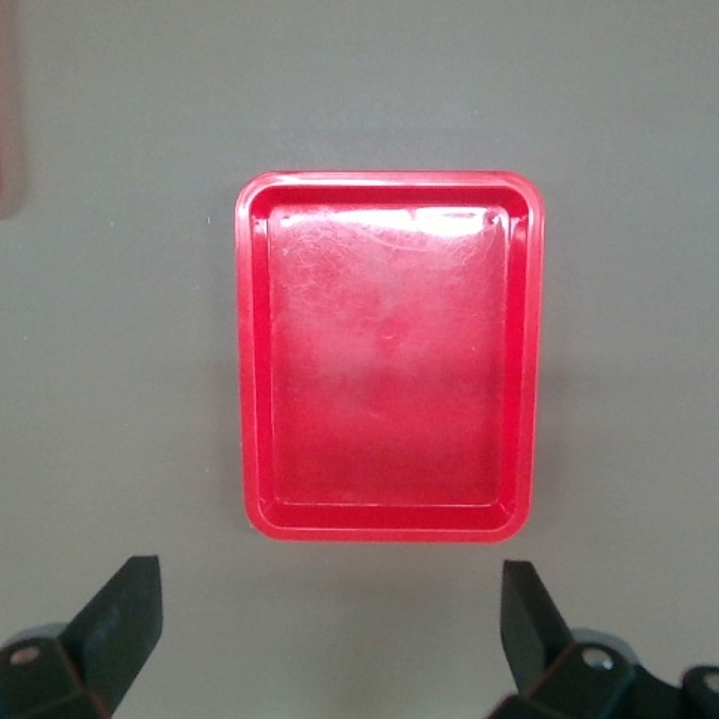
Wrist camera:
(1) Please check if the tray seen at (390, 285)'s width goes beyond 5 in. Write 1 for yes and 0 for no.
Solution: 1
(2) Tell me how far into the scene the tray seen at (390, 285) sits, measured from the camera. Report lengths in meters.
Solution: 0.530
